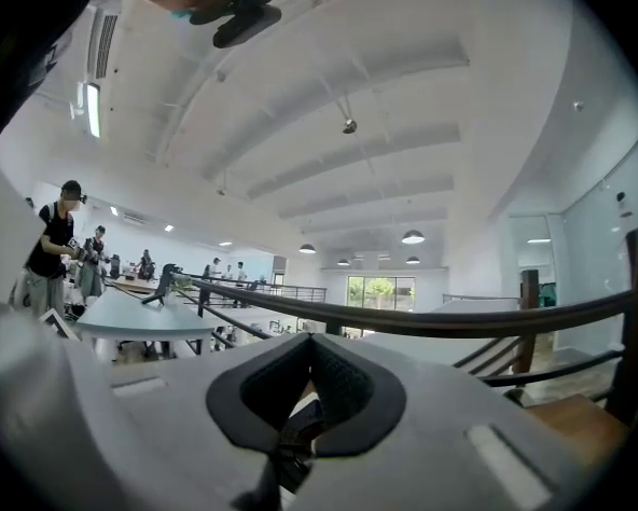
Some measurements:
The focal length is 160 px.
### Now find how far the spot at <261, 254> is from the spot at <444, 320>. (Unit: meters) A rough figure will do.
About 5.80 meters

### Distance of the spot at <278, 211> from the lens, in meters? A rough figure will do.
About 5.90 meters

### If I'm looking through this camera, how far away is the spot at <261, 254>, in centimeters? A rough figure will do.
About 566 centimeters

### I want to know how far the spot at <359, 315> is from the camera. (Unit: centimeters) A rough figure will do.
About 57 centimeters

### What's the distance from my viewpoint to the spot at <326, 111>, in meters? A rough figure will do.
About 2.09 meters

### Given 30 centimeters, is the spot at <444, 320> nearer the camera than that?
Nope

